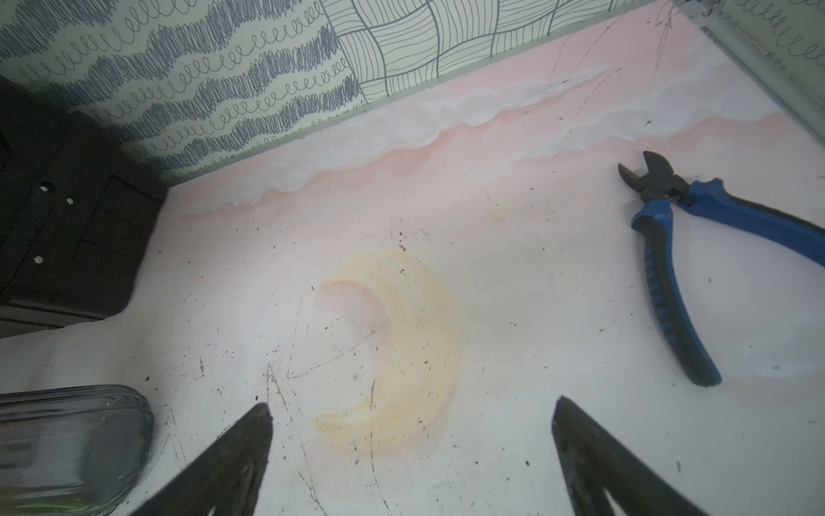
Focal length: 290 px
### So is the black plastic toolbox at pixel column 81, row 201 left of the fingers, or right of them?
Left.

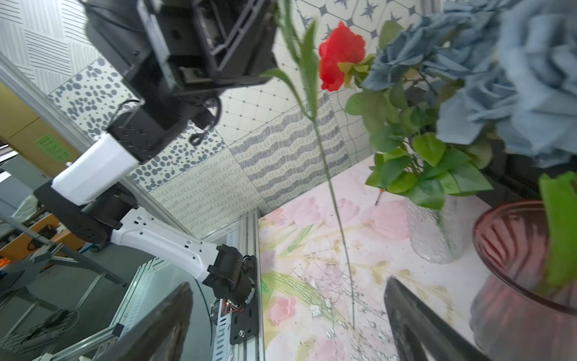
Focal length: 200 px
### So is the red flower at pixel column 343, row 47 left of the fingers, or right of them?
Right.

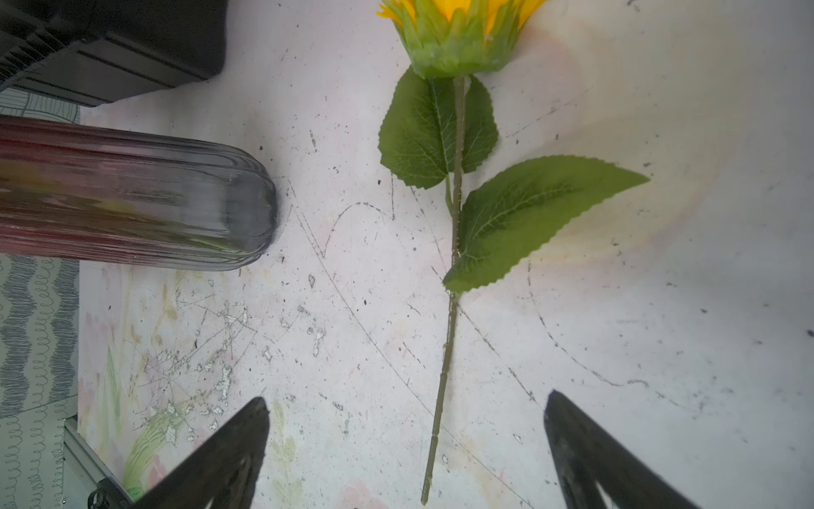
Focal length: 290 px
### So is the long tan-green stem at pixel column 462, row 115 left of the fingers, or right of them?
Right.

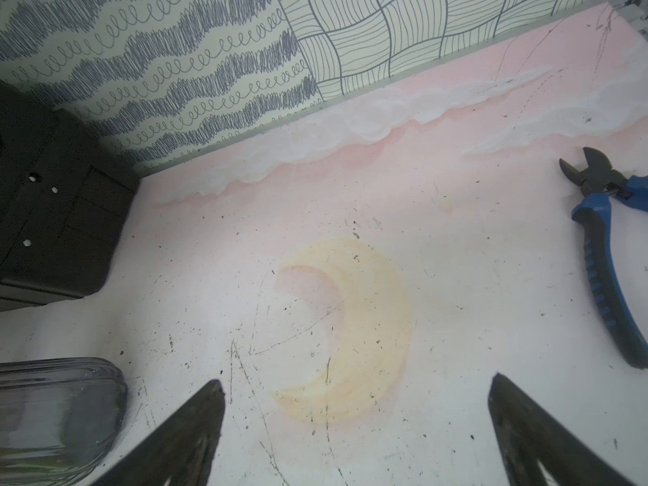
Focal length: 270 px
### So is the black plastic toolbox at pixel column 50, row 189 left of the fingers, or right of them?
Left.

